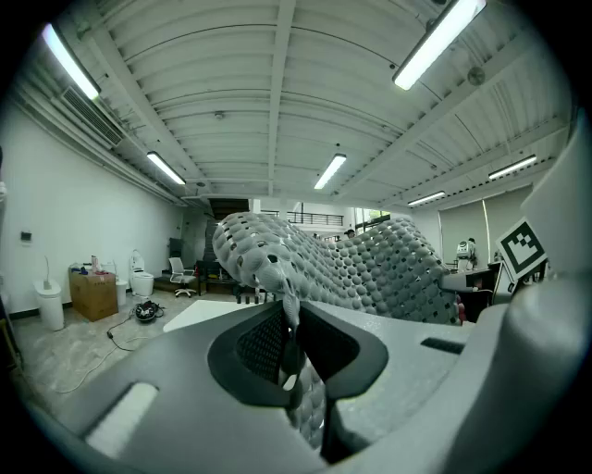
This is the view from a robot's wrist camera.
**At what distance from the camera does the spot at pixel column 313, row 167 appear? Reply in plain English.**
The camera is 8.8 feet from the spot at pixel column 313, row 167.

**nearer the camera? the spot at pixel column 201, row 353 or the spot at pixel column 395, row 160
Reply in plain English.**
The spot at pixel column 201, row 353 is closest.

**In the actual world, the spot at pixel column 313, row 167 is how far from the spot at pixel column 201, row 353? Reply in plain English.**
Estimated: 9.9 feet.

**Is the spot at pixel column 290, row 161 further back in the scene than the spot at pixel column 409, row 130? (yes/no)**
yes

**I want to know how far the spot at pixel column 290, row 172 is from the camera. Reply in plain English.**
I'd say 9.6 feet.

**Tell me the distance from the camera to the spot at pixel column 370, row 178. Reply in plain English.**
It's about 9.7 feet away.

